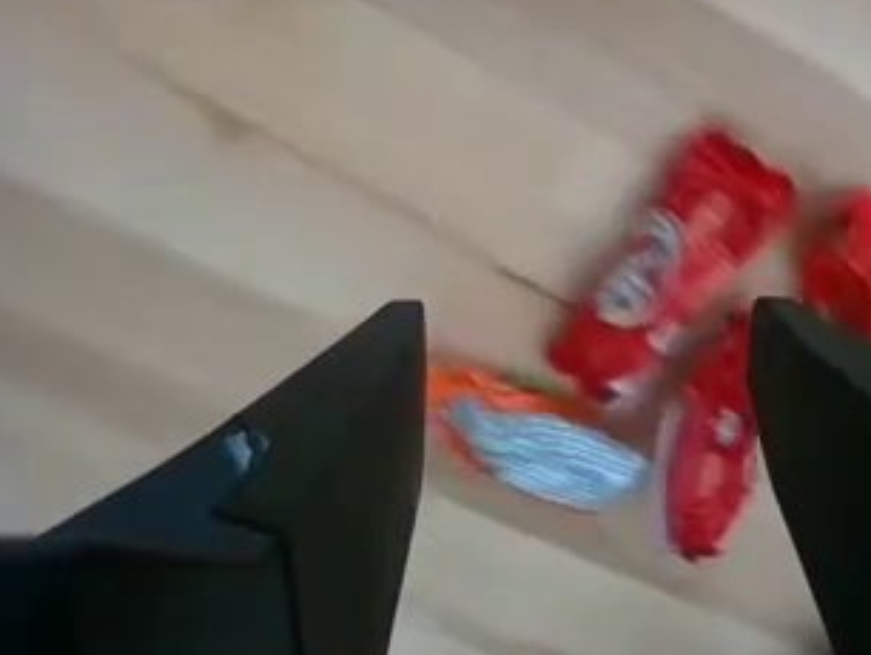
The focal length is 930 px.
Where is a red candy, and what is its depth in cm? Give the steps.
Pixel: (721, 206)
Endpoints: (583, 391), (753, 155)
Apparent size = √((753 − 583)² + (391 − 155)²) = 291 px
Real size ≈ 8.3 cm
Depth = focal length × real size ÷ apparent size = 930 × 8.3 ÷ 291 = 26.5 cm
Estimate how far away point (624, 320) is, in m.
0.254
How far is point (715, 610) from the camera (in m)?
0.324
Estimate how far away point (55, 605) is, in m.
0.033
